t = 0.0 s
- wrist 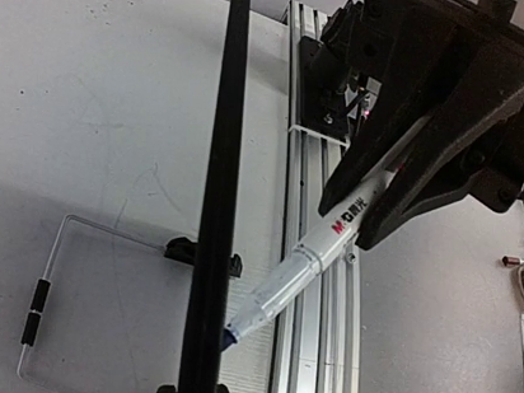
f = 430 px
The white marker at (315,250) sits 11.0 centimeters from the camera.
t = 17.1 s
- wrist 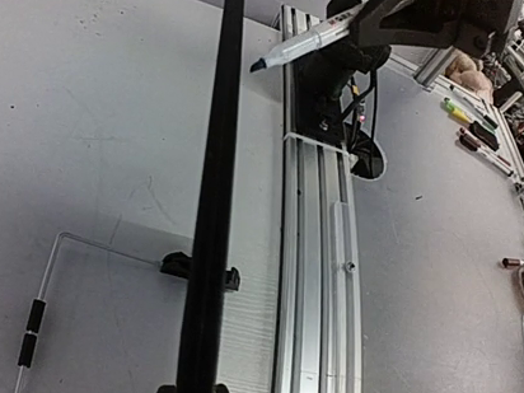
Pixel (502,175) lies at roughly 75.6 centimeters from the camera.
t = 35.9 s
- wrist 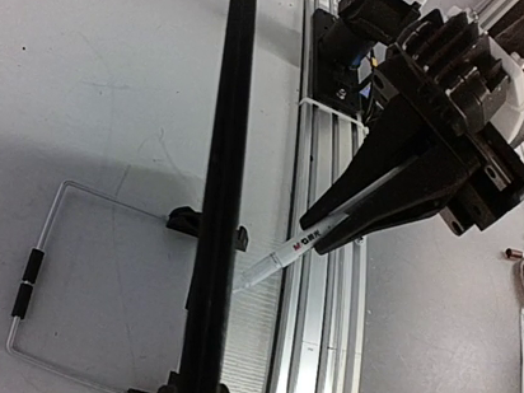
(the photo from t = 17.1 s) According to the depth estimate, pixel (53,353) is 30.1 centimeters from the camera.
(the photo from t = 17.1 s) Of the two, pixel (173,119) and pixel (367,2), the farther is pixel (173,119).
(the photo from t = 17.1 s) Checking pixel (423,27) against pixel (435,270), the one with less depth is pixel (423,27).
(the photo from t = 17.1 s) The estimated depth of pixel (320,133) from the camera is 55.5 centimeters.
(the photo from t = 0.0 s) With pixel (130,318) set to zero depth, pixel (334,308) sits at 8.5 centimeters.
